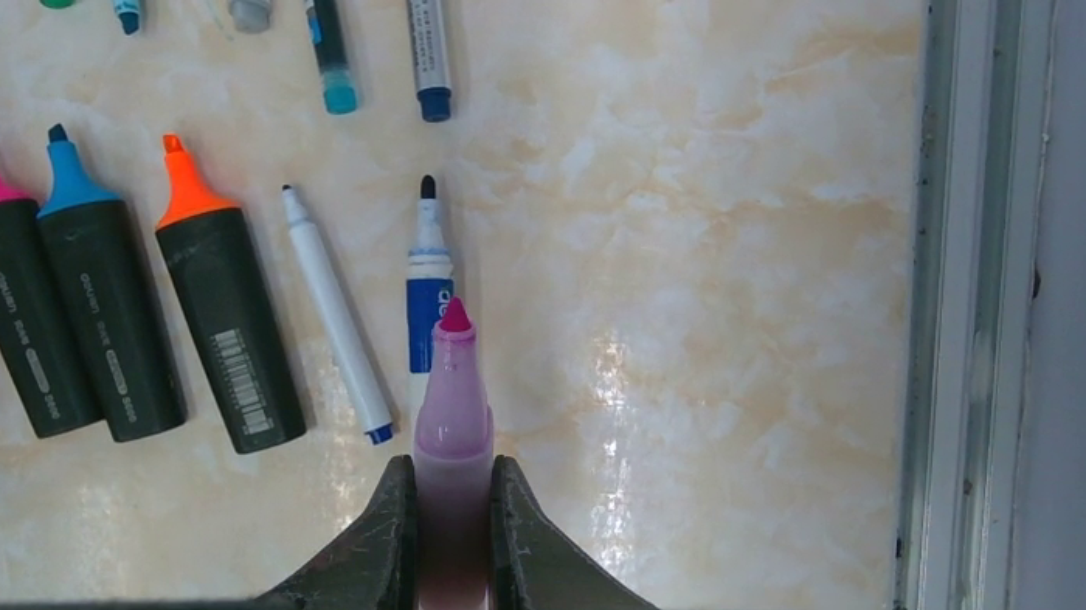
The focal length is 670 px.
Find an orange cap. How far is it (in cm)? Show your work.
Location: (193, 201)
Edge pixels: (175, 135), (198, 215)
Size in pixels = sqrt((198 - 175)^2 + (215 - 135)^2) = 83 px
Physical size: about 2.6 cm
Depth = focal length * physical size / size in pixels = 670 * 2.6 / 83 = 21.0 cm
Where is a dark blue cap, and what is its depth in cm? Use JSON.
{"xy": [436, 97], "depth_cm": 20.0}
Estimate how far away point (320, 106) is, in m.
0.209
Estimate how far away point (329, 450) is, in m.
0.219
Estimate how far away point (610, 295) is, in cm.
20.9
